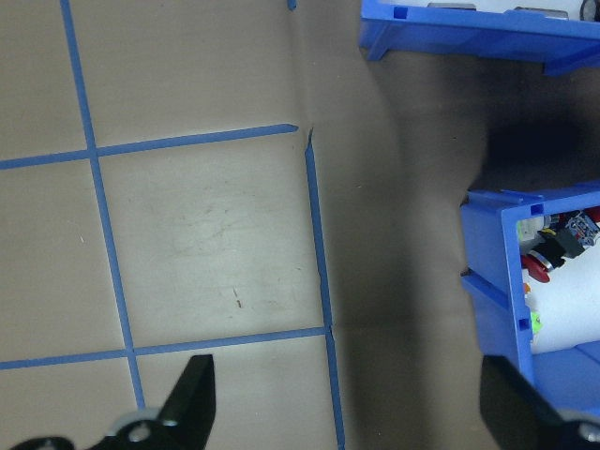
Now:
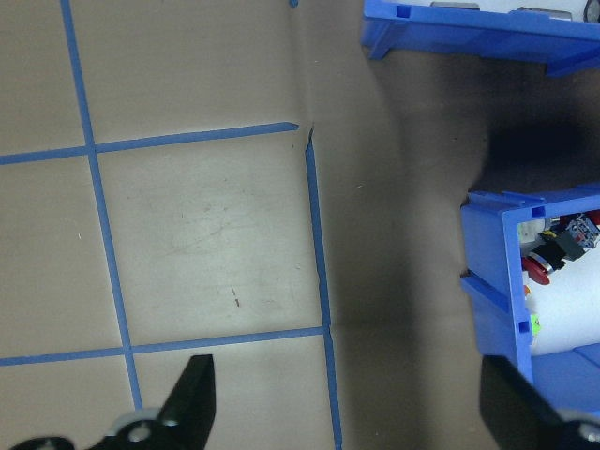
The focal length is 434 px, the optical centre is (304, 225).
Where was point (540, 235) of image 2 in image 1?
[539, 233]
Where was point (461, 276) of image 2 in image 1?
[462, 274]
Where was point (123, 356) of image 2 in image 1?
[126, 358]
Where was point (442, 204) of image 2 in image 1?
[442, 204]
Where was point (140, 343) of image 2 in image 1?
[142, 345]
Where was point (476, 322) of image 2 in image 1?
[477, 321]
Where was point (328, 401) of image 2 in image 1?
[330, 401]
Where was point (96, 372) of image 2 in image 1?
[99, 374]
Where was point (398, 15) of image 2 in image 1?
[396, 16]
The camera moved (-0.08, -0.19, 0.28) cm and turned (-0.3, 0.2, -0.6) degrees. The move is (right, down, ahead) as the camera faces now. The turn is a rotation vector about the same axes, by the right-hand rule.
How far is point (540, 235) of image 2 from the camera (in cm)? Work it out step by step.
In image 1: (539, 233)
Lens distortion: small
With the camera's turn undone = (539, 233) rotated by (0.3, -0.2, 0.6) degrees = (537, 233)
Parallax in x = 537 - 540 = -3 px, too small to triangulate
Estimated depth ≈ 46.3 cm
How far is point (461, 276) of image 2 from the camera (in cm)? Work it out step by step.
In image 1: (462, 274)
Lens distortion: small
With the camera's turn undone = (462, 274) rotated by (0.3, -0.2, 0.6) degrees = (460, 273)
Parallax in y = 273 - 276 = -3 px, too small to triangulate
Estimated depth ≈ 50.0 cm
